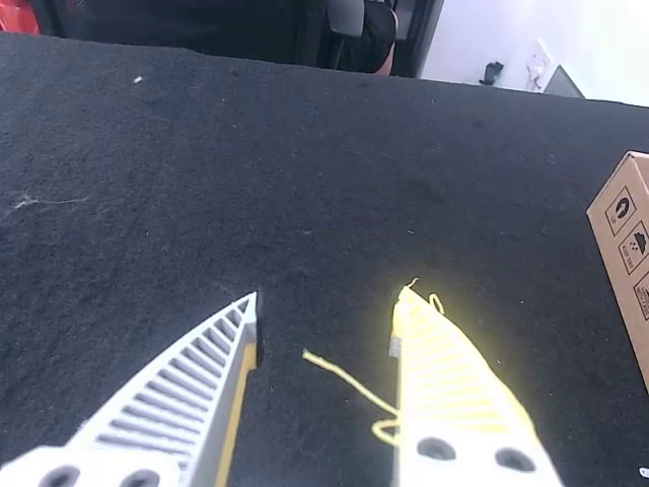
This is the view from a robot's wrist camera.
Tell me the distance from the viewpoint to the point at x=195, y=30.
662 mm
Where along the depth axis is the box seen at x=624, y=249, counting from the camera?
285 mm
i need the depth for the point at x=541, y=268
290 mm
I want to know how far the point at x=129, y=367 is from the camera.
219 mm
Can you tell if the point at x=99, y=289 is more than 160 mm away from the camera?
yes
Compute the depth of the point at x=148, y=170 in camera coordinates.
318 mm
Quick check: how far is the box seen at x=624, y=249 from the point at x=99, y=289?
308 mm
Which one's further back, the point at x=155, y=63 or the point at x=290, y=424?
the point at x=155, y=63
